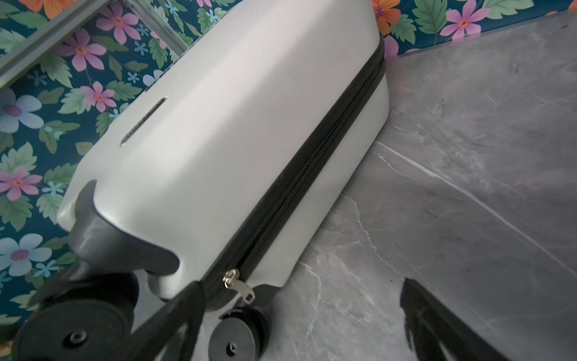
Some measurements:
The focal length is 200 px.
After swapping the shell near column 218, row 140 with the black zipper near column 312, row 162, is the black zipper near column 312, row 162 on the right or left side of the shell near column 218, row 140, as seen by the camera? Return JSON. -> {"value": "left"}
Is the gripper's right side, from the camera's view, the side facing the shell near column 218, row 140? Return JSON. -> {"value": "no"}
